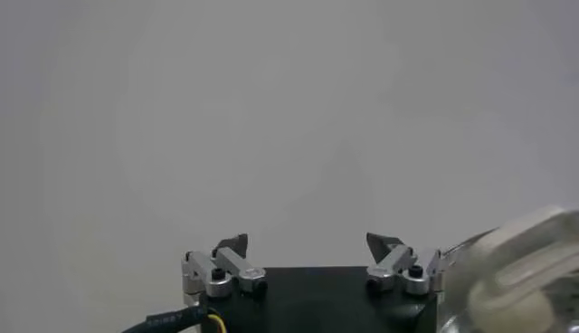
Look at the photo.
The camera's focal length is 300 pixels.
* **the point at (491, 121) camera distance:** 39 cm
* **range the point at (158, 29) to the point at (525, 161):** 53 cm
* **depth to the point at (525, 161):** 39 cm
* **camera depth of the point at (146, 146):** 41 cm
